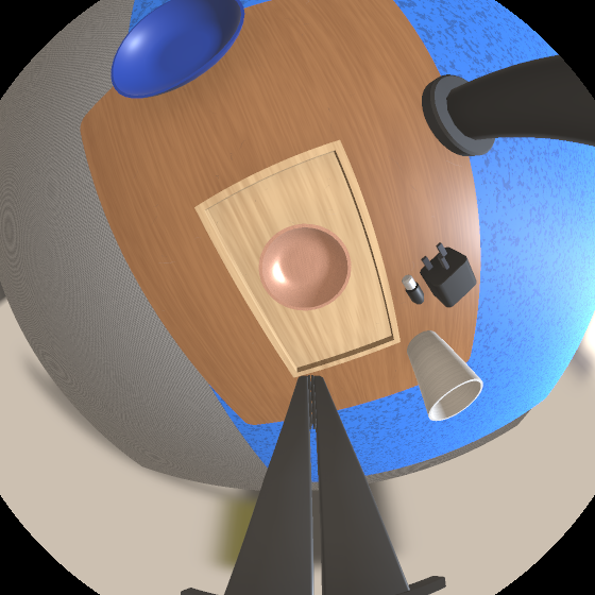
Looking at this photo, what's the depth of the tray seen at (332,206)? No need to be exact. Say it as you would aloud.
One hundred eighty-three millimetres
Of the surface at (446,231) and the surface at (223,329), is the latter farther from the camera? Yes or no?
Yes
Looking at this photo, is the surface at (54,294) farther from the camera than the cup seen at (442,376)? Yes or no?
Yes
what depth is the bowl seen at (305,267) at
No need to be exact. Say it as you would aloud.
Two hundred six millimetres
What's the distance to the surface at (129,347) from the camera position? No need to be exact. Say it as you would aloud.
One thousand three hundred eighty-two millimetres
Identify whichever of the plug seen at (413,289) and the surface at (309,147) lies farther from the camera.
The plug seen at (413,289)
